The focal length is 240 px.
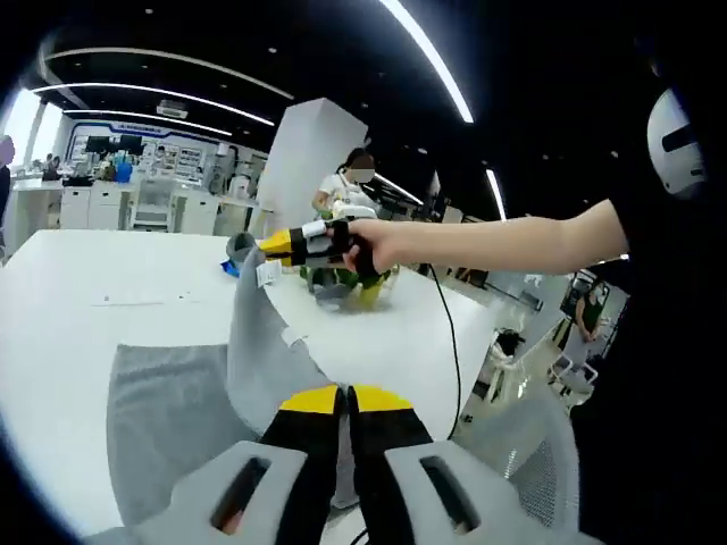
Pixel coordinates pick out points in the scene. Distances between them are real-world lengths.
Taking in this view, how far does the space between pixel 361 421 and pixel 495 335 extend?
117.2cm

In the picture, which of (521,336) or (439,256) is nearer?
(439,256)

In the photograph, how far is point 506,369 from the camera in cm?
90.1

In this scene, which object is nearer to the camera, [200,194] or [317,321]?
[317,321]

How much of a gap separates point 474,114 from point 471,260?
2.657m

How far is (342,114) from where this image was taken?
3074 millimetres

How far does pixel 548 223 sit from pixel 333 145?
358.2 cm

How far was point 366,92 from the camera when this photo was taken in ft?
8.462

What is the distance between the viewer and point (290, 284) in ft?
2.640

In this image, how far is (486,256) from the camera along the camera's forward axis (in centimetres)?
28.4

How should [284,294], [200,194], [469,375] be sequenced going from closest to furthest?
[469,375] < [284,294] < [200,194]

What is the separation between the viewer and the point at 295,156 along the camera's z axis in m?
3.108

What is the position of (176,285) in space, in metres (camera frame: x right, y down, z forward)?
(-0.469, 0.025, 0.501)

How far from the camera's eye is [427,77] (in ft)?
6.258

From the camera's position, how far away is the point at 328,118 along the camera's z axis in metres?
2.979

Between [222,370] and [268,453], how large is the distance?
35.6 cm

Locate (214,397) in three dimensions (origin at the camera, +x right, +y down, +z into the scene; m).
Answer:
(-0.206, 0.178, 0.272)
